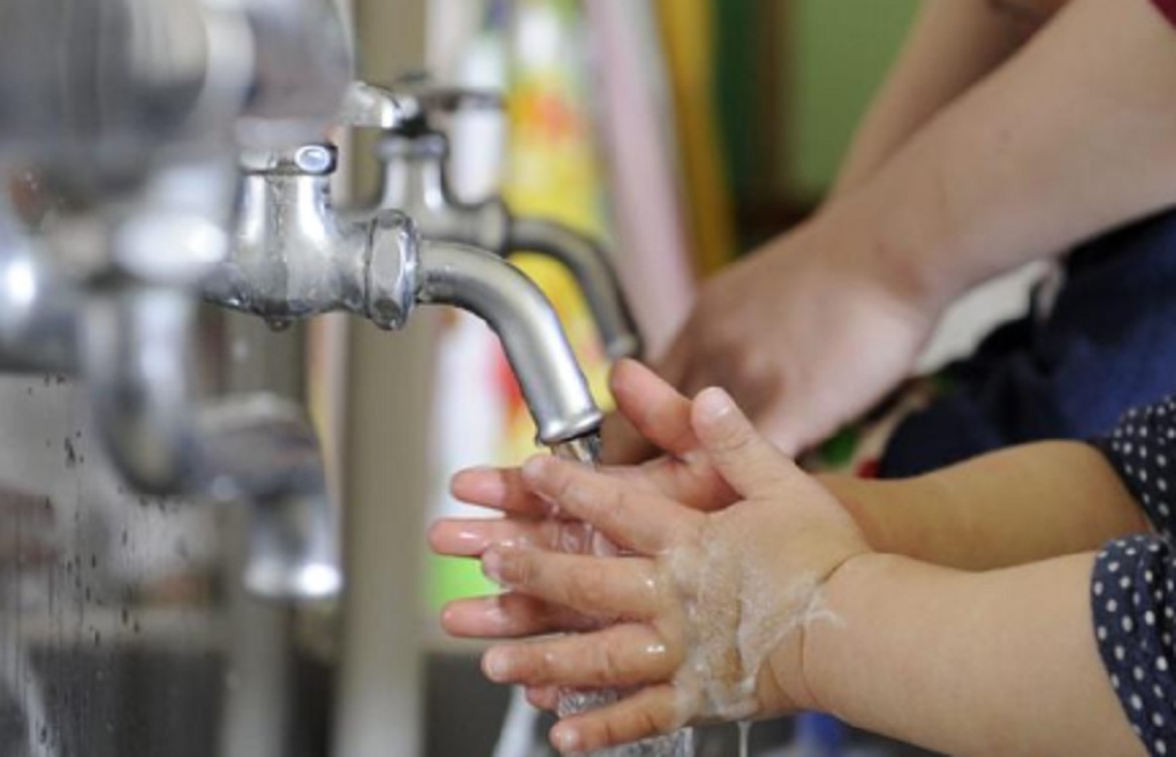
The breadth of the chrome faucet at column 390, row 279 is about 5.7 centimetres.
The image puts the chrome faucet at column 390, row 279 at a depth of 89.9 centimetres.
